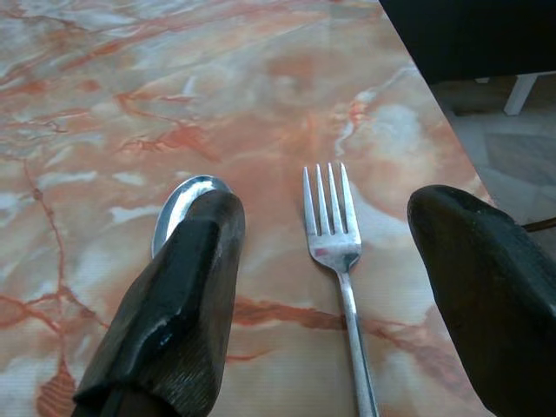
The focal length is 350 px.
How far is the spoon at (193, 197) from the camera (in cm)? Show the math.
Actual span ≈ 3.8 cm
Edge pixels: (154, 231), (217, 178)
Apparent span = sqrt((217 - 154)^2 + (231 - 178)^2) = 82 px
Distance = focal length * actual span / apparent span = 350 * 3.8 / 82 = 16.2 cm
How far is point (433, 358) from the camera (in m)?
0.12
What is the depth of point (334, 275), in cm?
14.9
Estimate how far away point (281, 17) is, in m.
0.35
